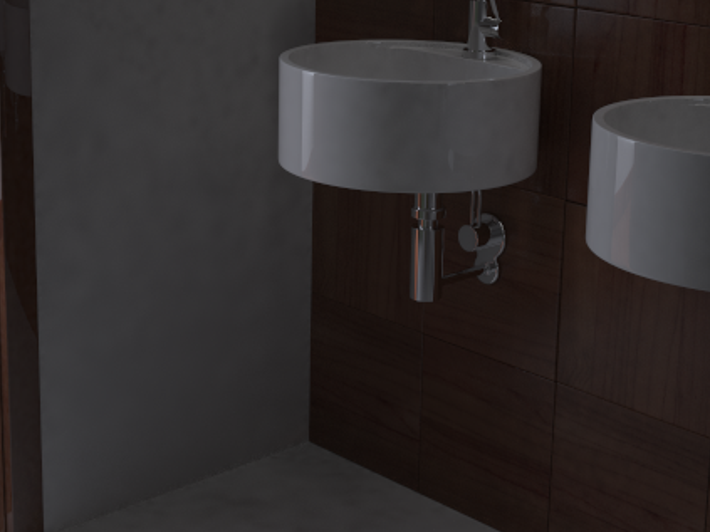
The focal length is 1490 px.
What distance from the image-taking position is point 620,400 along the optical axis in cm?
243

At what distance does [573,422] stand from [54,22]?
108 centimetres

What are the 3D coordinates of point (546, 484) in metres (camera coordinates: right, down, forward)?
(0.33, 0.37, 2.59)

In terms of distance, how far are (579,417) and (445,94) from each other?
66 cm

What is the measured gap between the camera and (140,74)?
2566 mm

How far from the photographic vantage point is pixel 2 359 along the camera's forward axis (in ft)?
8.33

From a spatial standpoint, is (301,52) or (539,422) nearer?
(301,52)

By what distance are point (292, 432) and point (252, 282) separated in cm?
35

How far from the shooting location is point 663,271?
179 centimetres

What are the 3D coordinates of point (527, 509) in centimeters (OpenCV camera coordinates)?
(30, 42, 263)

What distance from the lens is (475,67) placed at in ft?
7.91

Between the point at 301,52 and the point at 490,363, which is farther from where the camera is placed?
the point at 490,363

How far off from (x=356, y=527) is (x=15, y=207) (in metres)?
0.83

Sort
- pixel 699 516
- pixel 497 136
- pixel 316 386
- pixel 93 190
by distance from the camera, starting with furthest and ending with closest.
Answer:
pixel 316 386 > pixel 93 190 > pixel 699 516 > pixel 497 136

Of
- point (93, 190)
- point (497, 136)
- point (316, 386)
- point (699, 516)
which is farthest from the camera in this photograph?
point (316, 386)

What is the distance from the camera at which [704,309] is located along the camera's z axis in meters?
2.27

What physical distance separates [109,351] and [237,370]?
0.30 metres

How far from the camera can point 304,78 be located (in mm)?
2219

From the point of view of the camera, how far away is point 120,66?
253cm

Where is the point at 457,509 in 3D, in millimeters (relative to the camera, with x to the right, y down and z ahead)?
(190, 445, 2767)

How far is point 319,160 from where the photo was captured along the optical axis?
7.32 ft

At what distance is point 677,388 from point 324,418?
2.90 ft

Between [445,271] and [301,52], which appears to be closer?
[301,52]
